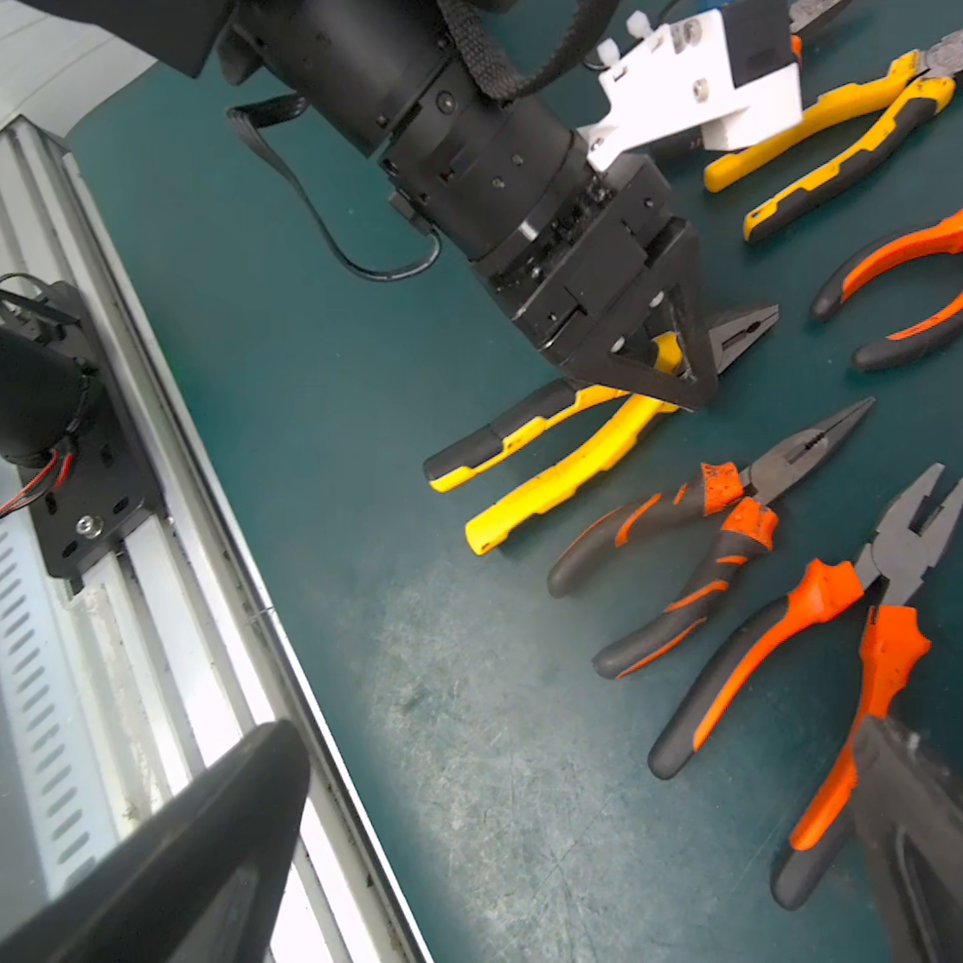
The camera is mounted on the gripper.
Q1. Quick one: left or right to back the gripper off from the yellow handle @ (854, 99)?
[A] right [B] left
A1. B

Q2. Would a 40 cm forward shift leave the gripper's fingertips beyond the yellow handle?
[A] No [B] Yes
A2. B

